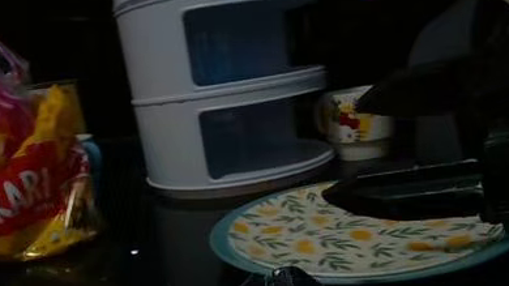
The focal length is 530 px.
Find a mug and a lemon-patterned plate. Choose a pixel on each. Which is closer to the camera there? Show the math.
Mug: at (360, 136), depth ≈ 62.5 cm
Lemon-patterned plate: at (289, 227), depth ≈ 41.0 cm
Depths: 41.0 < 62.5
Closer: lemon-patterned plate
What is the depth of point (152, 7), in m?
0.529
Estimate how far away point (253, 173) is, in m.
0.584
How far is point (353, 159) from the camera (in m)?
0.639
